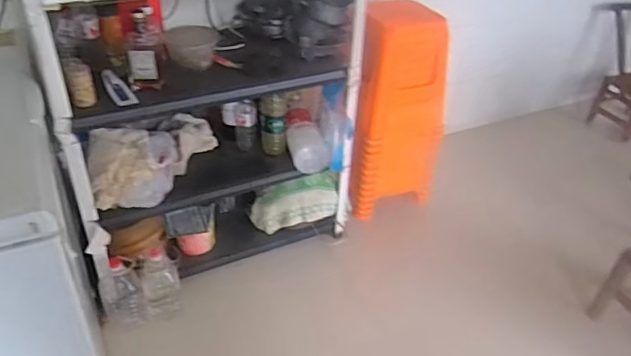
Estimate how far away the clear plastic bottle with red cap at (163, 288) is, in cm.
175.3
